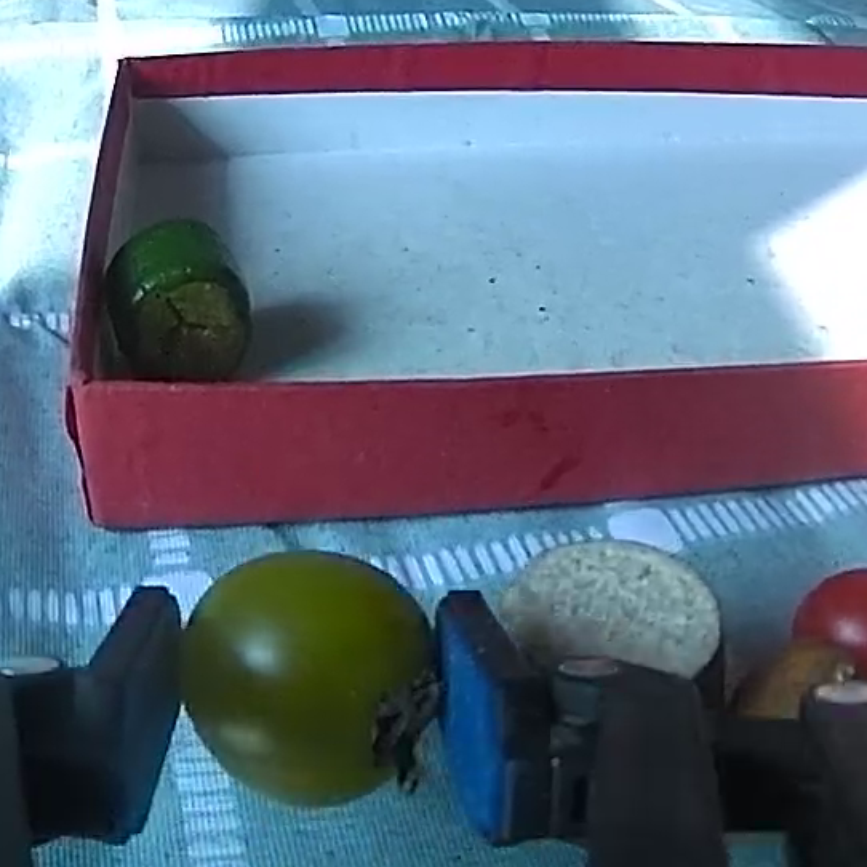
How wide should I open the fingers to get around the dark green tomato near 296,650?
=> 2.5 cm
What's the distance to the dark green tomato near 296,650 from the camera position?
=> 13.4 cm
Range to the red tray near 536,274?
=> 30.9 cm
